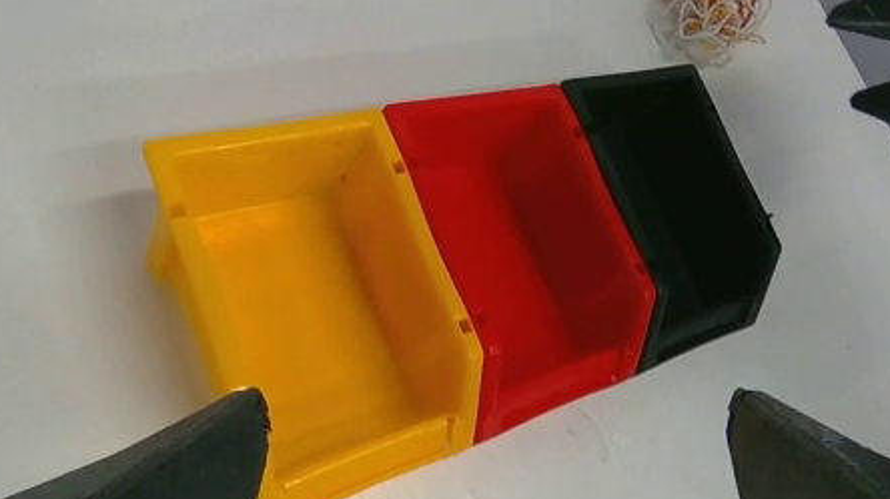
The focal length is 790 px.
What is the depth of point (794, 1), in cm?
76.4
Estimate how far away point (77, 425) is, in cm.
36.3
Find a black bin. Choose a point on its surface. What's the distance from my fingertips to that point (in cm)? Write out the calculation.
Where the fingertips would meet: at (496, 408), depth ≈ 14.9 cm
Black bin: at (688, 203), depth ≈ 55.6 cm
Ahead = object depth - fingertip depth = 55.6 - 14.9 = 40.7 cm
Right of the fingertips ≈ 13.1 cm
Down from the fingertips ≈ -9.8 cm
Total distance = √(ahead² + right² + down²) = √(40.7² + 13.1² + (-9.8)²) = 43.9 cm
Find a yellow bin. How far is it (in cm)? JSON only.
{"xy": [301, 259], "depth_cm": 43.6}
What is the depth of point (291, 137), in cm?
37.6
